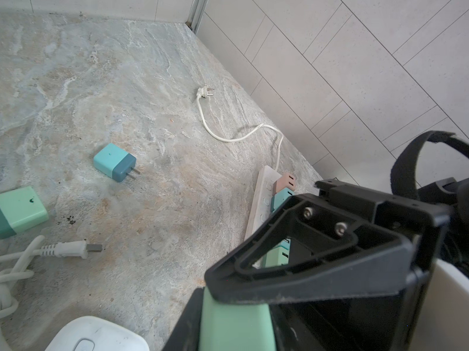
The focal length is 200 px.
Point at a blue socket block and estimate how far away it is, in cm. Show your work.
Pixel: (114, 161)
Edges: (106, 174), (122, 149)
Span in the image = √((122 - 106)² + (174 - 149)²) = 30 px
Physical span ≈ 4.4 cm
Distance = focal length × physical span / span in the image = 200 × 4.4 / 30 = 29.3 cm
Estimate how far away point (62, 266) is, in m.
0.24
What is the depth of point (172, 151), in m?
0.40
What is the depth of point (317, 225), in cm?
11.3
